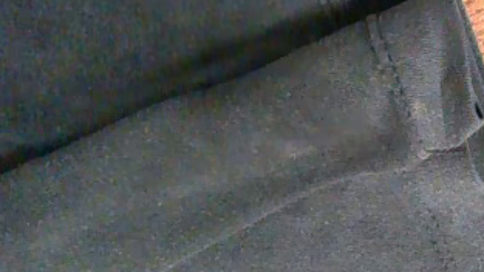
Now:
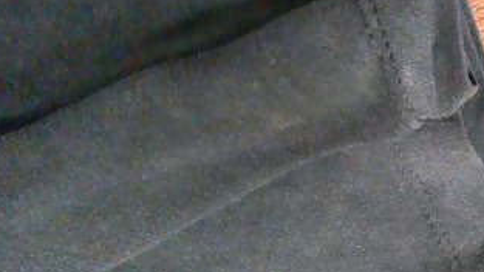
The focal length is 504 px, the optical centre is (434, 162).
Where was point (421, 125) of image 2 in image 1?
[429, 156]
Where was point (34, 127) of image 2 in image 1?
[56, 155]
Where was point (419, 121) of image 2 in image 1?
[428, 152]
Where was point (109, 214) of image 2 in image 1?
[125, 239]
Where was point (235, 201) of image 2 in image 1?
[248, 227]
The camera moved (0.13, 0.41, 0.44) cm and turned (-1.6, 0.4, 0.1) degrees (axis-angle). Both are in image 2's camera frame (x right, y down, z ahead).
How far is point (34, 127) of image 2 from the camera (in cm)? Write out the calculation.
Match in image 1: (56, 155)
Lens distortion: too large to triangulate
Depth ≈ 14.4 cm
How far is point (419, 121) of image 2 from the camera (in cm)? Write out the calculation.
Match in image 1: (428, 152)
Lens distortion: small
Corrected for the turn = (428, 152) rotated by (1.6, -0.4, -0.1) degrees = (424, 138)
Shift in y = 138 − 121 = 17 px
Pixels from centre = 138 − 162 = -24 px
Depth = (focal length × move down − pixels from centre × move ahead) / shift = (504 × 0.41 − (-24) × 0.44) / 17 = (206.64 − (-10.56)) / 17 = 217.2 / 17 = 12.8 cm
